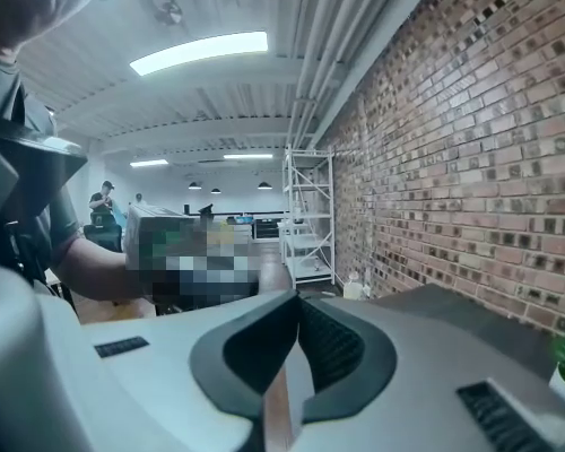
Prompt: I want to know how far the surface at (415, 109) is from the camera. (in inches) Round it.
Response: 27 inches.

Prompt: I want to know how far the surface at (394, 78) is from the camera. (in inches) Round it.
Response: 29 inches.

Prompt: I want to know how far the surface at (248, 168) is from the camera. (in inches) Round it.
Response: 179 inches.

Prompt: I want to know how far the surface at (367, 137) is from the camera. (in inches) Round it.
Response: 49 inches.

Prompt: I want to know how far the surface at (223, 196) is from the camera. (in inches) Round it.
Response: 185 inches.

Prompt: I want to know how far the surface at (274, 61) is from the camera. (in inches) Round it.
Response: 58 inches.

